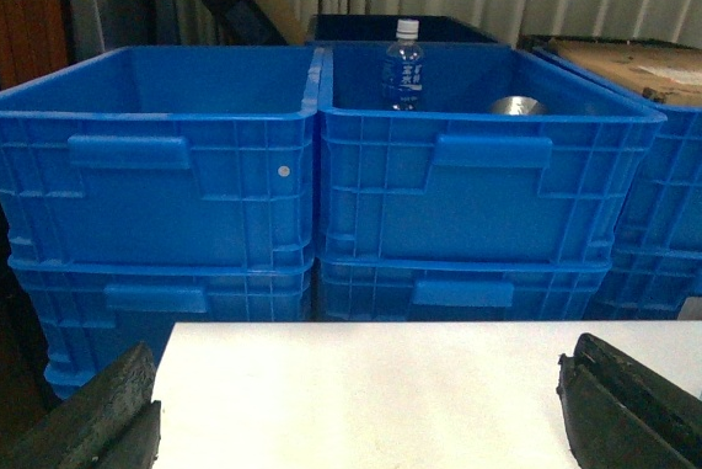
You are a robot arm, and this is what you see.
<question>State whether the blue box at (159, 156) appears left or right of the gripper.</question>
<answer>Left.</answer>
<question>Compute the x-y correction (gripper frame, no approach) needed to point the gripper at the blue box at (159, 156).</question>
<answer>Left: 14.0 centimetres, down: 7.5 centimetres.</answer>
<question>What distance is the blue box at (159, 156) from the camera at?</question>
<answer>Around 41.7 centimetres.</answer>
